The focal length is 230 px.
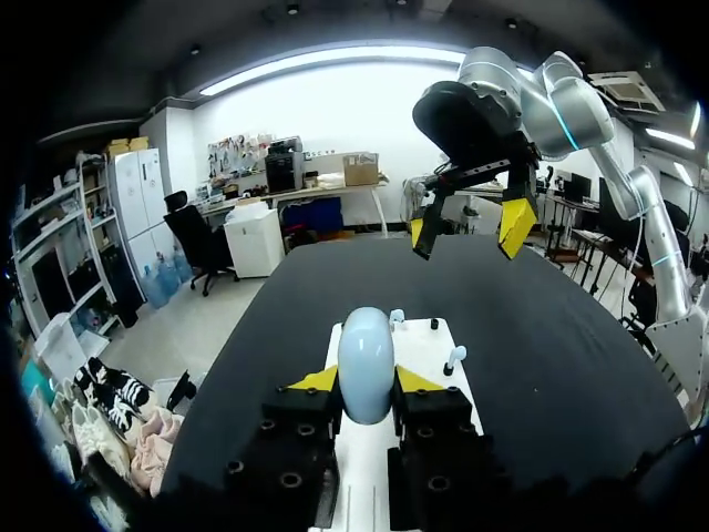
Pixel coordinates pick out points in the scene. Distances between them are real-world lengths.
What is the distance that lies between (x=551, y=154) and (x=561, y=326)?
268 millimetres

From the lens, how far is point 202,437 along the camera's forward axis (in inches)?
6.40

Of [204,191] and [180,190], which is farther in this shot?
[204,191]

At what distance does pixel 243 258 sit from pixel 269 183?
931mm

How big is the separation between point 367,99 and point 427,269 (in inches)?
115.76

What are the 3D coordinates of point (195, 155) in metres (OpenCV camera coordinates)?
(-2.750, -1.937, 2.514)

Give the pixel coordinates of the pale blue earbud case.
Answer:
(366, 355)

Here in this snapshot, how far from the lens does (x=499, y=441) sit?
15.7cm

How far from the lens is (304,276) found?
48.8 cm

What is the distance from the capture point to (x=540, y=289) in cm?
37.7

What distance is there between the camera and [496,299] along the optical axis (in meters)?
0.36

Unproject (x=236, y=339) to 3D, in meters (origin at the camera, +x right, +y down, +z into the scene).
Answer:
(-0.210, 0.095, 0.315)

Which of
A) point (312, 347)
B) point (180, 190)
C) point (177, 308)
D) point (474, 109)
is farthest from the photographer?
point (180, 190)

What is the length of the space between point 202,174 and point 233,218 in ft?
6.05

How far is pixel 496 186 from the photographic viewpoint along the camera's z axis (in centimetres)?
208.6

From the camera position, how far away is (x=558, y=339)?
25.7cm

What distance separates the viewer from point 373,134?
2.56 m

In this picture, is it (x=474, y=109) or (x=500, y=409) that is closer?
(x=474, y=109)
